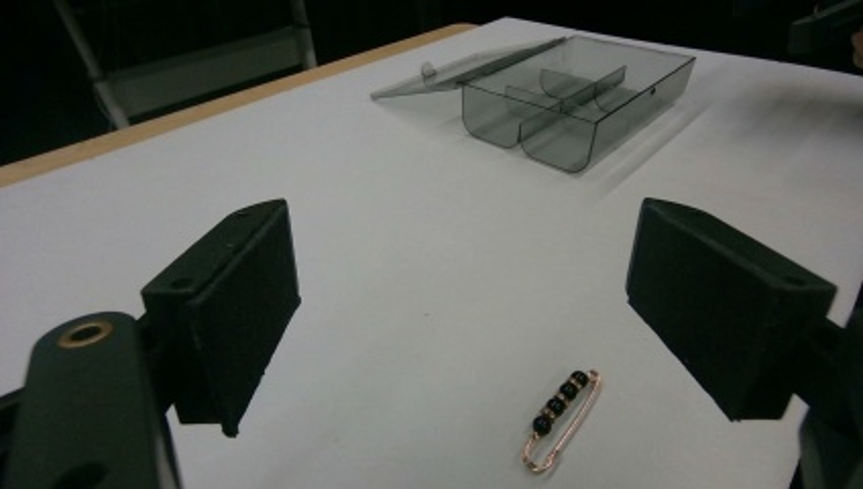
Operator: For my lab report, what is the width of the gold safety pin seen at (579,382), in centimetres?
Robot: around 1.6cm
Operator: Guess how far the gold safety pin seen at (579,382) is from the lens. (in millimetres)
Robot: around 195mm
